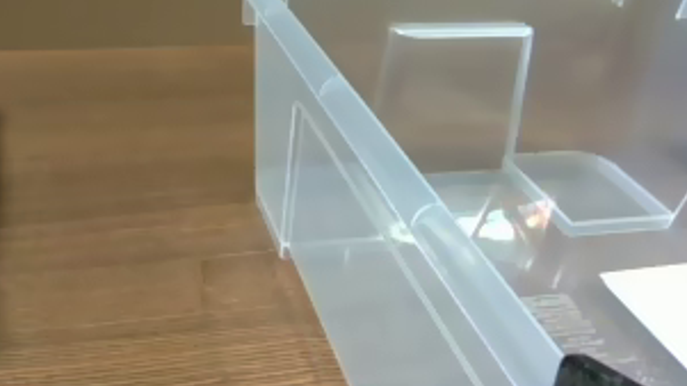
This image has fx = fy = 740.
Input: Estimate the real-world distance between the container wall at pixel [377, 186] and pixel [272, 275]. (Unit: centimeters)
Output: 17.9cm
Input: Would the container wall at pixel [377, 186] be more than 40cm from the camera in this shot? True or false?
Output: false
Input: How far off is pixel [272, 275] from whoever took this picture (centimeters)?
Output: 38.6cm
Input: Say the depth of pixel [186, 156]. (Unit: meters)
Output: 0.467m
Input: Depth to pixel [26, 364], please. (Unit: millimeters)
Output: 308mm
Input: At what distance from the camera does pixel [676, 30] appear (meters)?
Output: 0.468m
